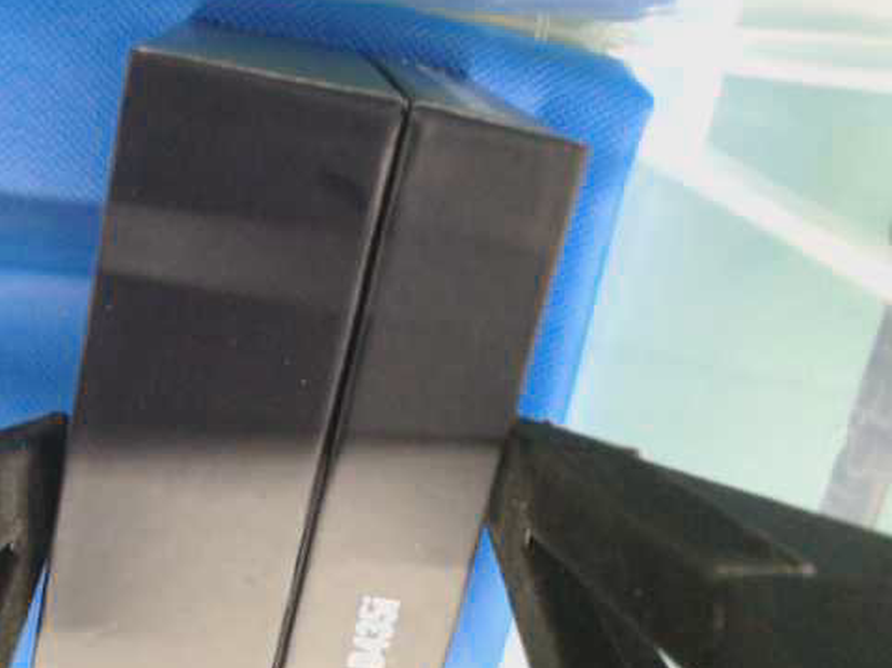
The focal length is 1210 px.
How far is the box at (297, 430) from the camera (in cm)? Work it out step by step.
Actual size ≈ 5.1 cm
Edges: (78, 395), (505, 464)
Size in pixels = √((505 − 78)² + (464 − 395)²) = 433 px
Distance = focal length × actual size ÷ size in pixels = 1210 × 5.1 ÷ 433 = 14.3 cm
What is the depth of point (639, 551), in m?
0.110
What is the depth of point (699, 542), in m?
0.100
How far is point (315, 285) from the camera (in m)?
0.137
